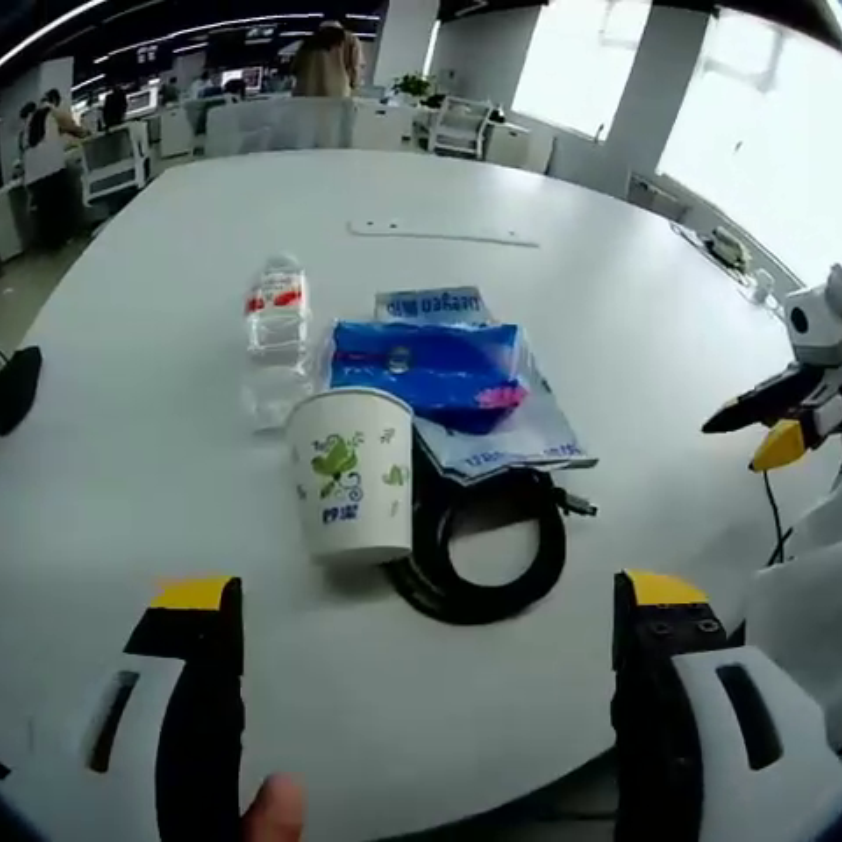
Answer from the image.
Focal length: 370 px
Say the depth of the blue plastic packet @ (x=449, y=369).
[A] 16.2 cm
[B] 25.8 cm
[B] 25.8 cm
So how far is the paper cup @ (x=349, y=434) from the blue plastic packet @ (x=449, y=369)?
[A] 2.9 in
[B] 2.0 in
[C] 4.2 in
[C] 4.2 in
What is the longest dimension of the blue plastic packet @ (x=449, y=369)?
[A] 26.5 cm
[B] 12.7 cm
[B] 12.7 cm
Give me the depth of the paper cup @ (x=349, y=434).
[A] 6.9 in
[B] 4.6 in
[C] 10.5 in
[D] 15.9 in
[A] 6.9 in
